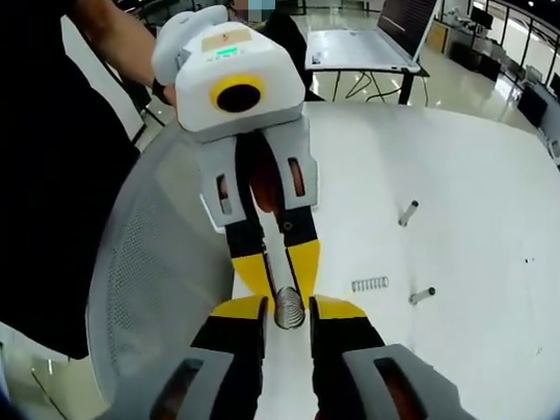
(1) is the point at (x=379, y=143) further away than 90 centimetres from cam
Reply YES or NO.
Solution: NO.
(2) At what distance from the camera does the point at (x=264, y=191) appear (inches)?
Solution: About 7 inches.
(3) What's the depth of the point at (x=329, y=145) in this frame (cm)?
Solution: About 44 centimetres.
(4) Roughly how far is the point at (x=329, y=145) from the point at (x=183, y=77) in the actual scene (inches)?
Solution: About 15 inches.
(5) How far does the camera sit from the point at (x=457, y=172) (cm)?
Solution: About 36 centimetres.
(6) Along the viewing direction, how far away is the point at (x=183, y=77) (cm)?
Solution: About 8 centimetres.
